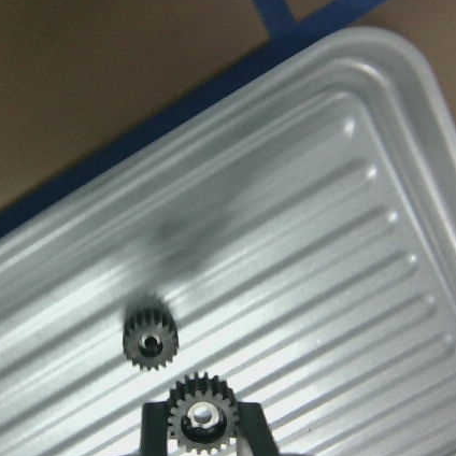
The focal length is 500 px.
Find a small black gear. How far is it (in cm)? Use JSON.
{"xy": [203, 417], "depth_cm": 14.5}
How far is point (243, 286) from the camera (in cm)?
19.7
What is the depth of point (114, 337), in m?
0.201
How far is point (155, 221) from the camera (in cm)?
18.9
